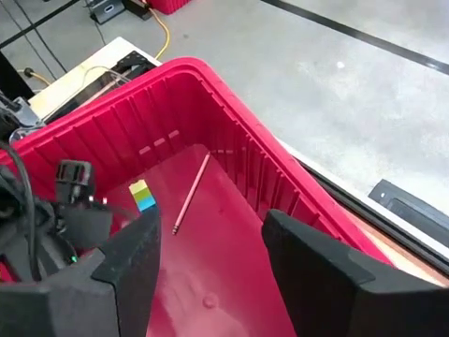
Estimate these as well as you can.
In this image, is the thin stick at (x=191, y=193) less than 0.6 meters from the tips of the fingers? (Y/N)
Y.
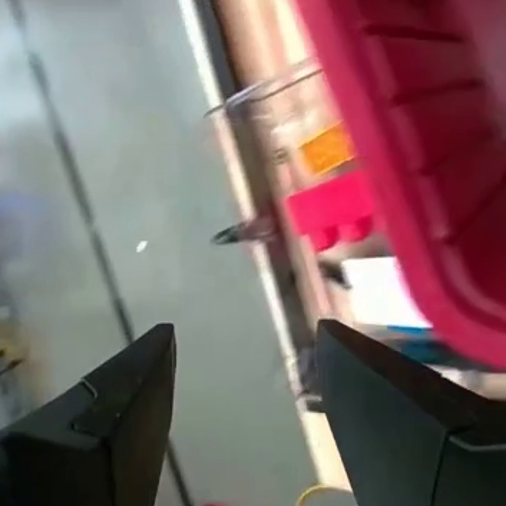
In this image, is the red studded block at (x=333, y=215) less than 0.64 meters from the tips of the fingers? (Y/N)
Y.
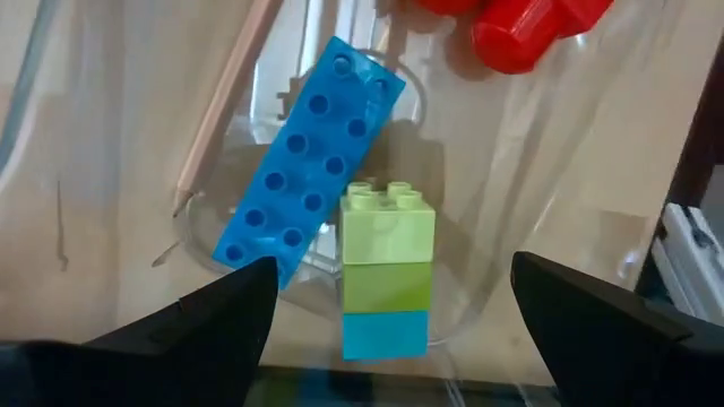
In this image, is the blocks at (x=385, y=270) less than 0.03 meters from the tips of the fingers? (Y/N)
Y.
